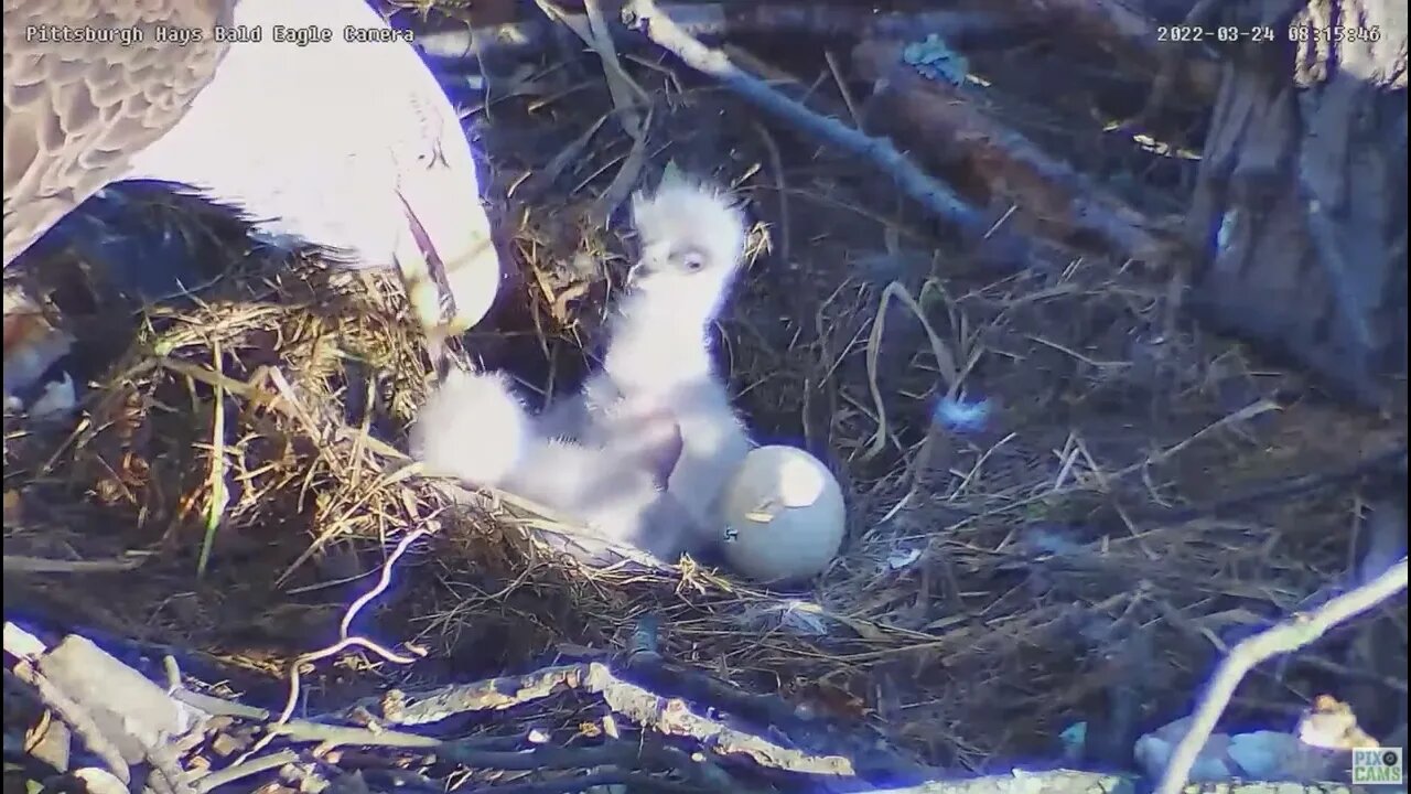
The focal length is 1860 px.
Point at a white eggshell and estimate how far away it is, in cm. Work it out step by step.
Location: (782, 516)
Edges: (777, 581), (786, 447)
Apparent size = √((786 - 777)² + (581 - 447)²) = 134 px
Real size ≈ 5.7 cm
Distance from the camera = focal length · real size / apparent size = 1860 · 5.7 / 134 = 79.1 cm
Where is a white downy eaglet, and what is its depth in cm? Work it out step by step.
Location: (671, 346)
Edges: (680, 176), (695, 547)
Apparent size = √((695 - 680)² + (547 - 176)²) = 371 px
Real size ≈ 16.2 cm
Distance from the camera = focal length · real size / apparent size = 1860 · 16.2 / 371 = 81.2 cm
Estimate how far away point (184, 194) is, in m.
0.749
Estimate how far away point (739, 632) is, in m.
0.761
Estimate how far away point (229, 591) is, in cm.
74.0
